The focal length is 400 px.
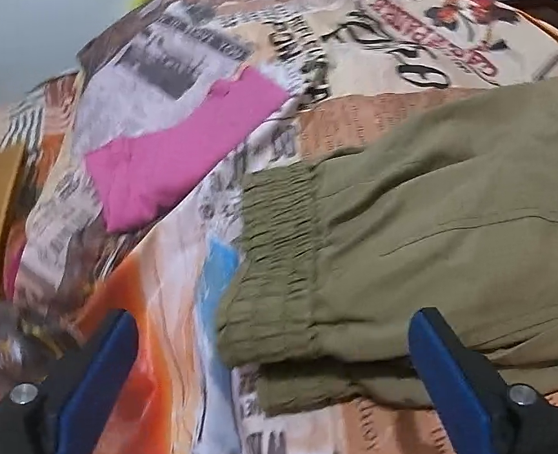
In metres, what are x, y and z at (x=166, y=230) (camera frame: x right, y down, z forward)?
(-0.101, 0.004, 0.347)

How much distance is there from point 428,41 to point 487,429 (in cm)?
57.8

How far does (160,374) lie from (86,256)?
5.90 inches

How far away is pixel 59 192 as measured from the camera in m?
0.42

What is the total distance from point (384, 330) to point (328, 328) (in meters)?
0.03

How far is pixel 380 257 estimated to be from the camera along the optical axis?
7.53 inches

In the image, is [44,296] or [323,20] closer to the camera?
[44,296]

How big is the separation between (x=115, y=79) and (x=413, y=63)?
1.522 feet

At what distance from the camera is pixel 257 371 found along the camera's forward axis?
21.9 centimetres

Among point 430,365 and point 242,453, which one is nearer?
point 430,365

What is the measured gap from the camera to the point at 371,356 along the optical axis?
6.44 inches

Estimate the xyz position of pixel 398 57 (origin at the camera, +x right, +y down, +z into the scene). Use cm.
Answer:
(14.2, -19.7, 42.1)

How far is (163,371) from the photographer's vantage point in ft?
0.93

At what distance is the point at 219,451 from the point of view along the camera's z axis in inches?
8.81

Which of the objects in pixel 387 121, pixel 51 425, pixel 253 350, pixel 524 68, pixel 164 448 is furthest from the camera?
pixel 524 68

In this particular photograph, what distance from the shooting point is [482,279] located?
0.554 ft

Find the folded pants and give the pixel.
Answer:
(497, 244)

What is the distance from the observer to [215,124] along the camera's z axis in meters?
0.45
